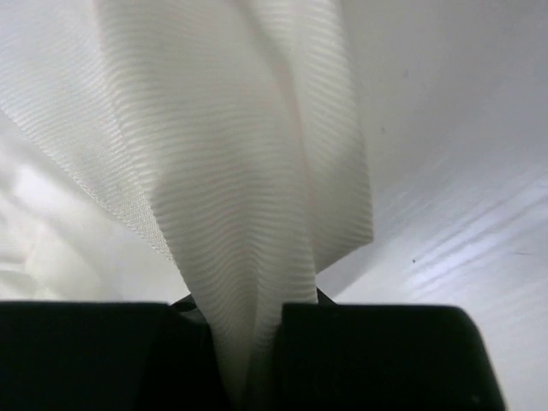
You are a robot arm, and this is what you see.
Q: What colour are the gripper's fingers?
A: The gripper's fingers are black.
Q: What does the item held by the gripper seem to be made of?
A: Ribbed fabric
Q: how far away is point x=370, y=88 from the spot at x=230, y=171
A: about 6.7 cm
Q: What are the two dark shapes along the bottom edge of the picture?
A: Gripper fingers
